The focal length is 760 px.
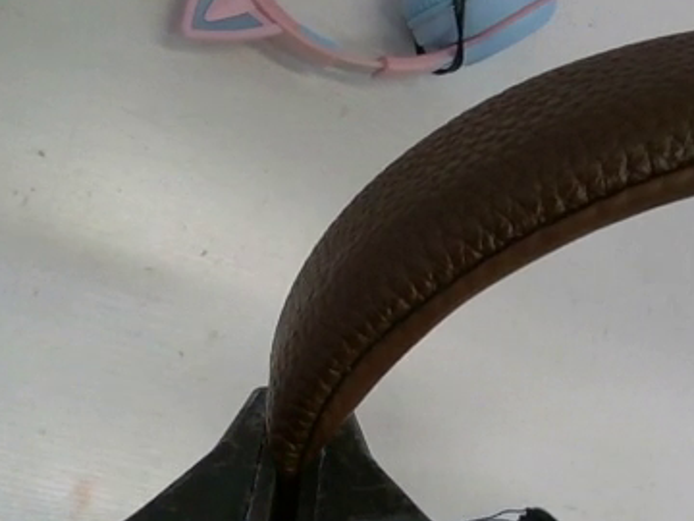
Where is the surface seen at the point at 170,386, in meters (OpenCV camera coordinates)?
(-0.094, 0.068, 0.400)

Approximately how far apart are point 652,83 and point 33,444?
356mm

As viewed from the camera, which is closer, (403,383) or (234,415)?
(234,415)

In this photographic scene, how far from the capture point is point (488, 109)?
0.325 feet

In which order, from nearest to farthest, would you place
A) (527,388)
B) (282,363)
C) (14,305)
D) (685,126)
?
(685,126) → (282,363) → (14,305) → (527,388)

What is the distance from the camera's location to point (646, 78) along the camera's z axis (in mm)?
88

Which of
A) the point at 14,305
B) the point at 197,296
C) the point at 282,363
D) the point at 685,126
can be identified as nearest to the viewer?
the point at 685,126

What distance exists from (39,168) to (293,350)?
0.31 meters

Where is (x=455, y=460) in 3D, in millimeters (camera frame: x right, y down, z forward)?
(72, 131, 490)

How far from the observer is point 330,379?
0.10 m

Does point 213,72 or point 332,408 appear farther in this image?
point 213,72

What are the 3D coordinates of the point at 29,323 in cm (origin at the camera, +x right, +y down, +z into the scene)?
(-15.6, 3.1, 36.6)

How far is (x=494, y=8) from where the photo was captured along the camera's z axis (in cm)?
41.6

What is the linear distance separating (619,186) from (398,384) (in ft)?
1.29

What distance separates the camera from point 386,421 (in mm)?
464

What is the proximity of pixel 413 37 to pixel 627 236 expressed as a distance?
0.22 metres

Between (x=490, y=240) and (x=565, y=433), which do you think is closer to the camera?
(x=490, y=240)

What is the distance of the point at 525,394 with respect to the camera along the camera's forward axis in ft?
1.70

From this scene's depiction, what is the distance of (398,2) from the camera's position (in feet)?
1.53

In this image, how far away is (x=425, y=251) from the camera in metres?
0.09

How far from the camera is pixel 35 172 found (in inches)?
14.53

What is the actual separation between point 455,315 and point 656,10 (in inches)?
11.17

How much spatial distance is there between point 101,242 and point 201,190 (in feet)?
0.20
